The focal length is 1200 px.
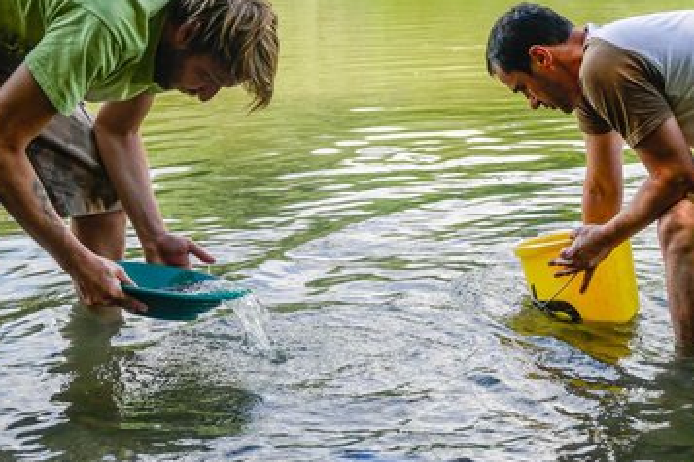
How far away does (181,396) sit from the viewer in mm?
4256

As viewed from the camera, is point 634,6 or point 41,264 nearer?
point 41,264

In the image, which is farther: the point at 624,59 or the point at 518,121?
the point at 518,121

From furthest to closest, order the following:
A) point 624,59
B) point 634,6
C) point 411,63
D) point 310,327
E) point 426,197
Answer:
point 634,6
point 411,63
point 426,197
point 310,327
point 624,59

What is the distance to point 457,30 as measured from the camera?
15683mm

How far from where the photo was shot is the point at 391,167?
7839mm

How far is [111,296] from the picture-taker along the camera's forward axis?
370 cm

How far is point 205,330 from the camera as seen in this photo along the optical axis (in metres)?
4.96

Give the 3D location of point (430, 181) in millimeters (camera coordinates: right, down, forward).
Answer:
(521, -310, 7502)

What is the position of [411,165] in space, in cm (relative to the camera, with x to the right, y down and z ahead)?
(42, -43, 792)

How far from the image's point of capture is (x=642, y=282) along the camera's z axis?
5.59 metres

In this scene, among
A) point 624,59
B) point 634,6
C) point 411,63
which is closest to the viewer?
point 624,59

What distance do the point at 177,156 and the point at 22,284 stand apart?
2714mm

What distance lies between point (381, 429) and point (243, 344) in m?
1.02

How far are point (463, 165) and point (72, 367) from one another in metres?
3.99

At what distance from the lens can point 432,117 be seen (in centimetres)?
960

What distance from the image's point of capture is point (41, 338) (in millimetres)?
4783

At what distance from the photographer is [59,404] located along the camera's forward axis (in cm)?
415

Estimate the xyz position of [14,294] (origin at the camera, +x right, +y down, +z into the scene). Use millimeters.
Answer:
(-1458, 276, 5290)

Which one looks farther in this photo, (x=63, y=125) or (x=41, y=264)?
(x=41, y=264)

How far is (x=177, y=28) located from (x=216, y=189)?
353 cm

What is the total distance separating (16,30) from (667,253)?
2.45m

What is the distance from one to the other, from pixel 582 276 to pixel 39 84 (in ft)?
8.33
